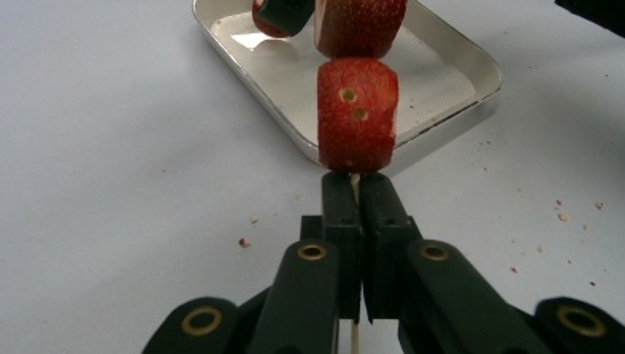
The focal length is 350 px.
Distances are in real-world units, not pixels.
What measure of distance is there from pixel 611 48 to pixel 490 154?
0.22 m

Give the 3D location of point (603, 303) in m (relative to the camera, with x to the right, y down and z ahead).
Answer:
(0.128, 0.056, 0.149)

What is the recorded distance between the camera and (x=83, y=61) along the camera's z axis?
0.587 ft

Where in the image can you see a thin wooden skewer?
(354, 346)

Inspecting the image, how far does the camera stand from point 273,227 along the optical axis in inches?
5.63

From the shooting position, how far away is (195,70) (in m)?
0.19

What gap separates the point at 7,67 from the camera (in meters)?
0.17

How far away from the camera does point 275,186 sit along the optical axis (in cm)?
15.5

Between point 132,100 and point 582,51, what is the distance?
346mm

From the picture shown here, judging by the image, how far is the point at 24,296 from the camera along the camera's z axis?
0.11m

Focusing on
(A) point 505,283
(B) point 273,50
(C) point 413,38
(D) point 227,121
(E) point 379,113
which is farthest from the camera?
(C) point 413,38

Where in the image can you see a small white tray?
(459, 116)

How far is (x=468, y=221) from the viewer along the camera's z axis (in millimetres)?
162

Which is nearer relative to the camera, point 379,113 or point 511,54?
point 379,113

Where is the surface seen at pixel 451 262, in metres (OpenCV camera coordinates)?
(0.027, 0.016, 0.065)

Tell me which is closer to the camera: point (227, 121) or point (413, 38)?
point (227, 121)

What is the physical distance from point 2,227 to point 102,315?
5.1cm

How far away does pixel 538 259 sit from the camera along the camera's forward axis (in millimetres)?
156

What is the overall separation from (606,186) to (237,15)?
9.65 inches
